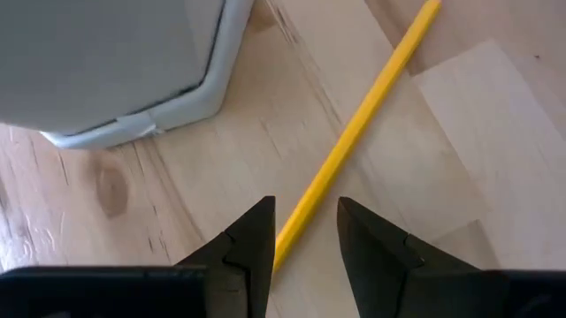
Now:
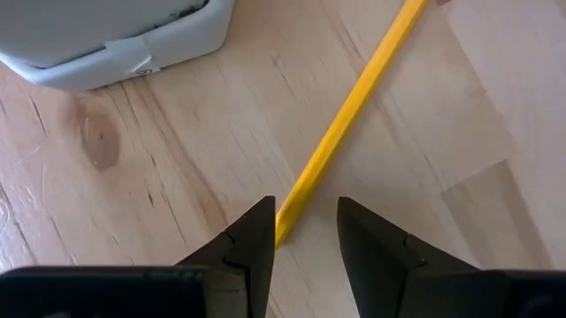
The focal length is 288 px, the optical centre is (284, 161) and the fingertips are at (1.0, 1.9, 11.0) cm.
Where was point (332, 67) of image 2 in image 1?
[314, 130]
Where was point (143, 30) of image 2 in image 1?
[147, 106]
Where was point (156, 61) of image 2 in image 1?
[161, 127]
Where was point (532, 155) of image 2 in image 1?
[504, 215]
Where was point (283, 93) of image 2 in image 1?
[269, 152]
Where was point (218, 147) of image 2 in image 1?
[211, 199]
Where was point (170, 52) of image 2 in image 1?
[172, 119]
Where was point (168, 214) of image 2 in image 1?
[165, 259]
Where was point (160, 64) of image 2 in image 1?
[164, 128]
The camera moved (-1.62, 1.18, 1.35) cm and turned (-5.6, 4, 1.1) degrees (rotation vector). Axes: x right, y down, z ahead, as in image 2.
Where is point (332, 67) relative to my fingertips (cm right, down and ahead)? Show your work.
In image 1: (314, 130)
Lens distortion: small
With the camera's turn undone = (314, 130) rotated by (5.6, -4, -1.1) degrees = (293, 101)
Parallax in x = 293 - 332 = -39 px
Pixels from centre = 293 - 284 = 9 px
Depth = (focal length * move right - pixels from centre * move ahead) / parallax = (288 * (-1.62) - 9 * 1.35) / (-39) = (-466.56 - 12.15) / (-39) = -478.71 / (-39) = 12.3 cm
Right of the camera = (x - centre x) * depth / focal length = (332 - 284) * 12.3 / 288 = 2.1 cm
Down from the camera = (y - centre y) * depth / focal length = (67 - 161) * 12.3 / 288 = -4.0 cm
From the fingertips = (right, down, depth) - fingertips = (2.1, -4.0, 12.3) - (1.0, 1.9, 11.0) = (1.1, -5.9, 1.3) cm
Is that point where the fingertips would close? no
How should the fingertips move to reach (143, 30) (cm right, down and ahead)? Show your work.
In image 1: (147, 106)
Lens distortion: small
With the camera's turn undone = (147, 106) rotated by (5.6, -4, -1.1) degrees = (116, 77)
Parallax in y = 77 - 30 = 47 px
Pixels from centre = 77 - 161 = -84 px
Depth = (focal length * move down - pixels from centre * move ahead) / parallax = (288 * 1.18 - (-84) * 1.35) / 47 = (339.84 - (-113.4)) / 47 = 453.24 / 47 = 9.6 cm
Right of the camera = (x - centre x) * depth / focal length = (143 - 284) * 9.6 / 288 = -4.7 cm
Down from the camera = (y - centre y) * depth / focal length = (30 - 161) * 9.6 / 288 = -4.4 cm
From the fingertips = (right, down, depth) - fingertips = (-4.7, -4.4, 9.6) - (1.0, 1.9, 11.0) = (-5.7, -6.3, -1.4) cm
Is that point where the fingertips would close? no
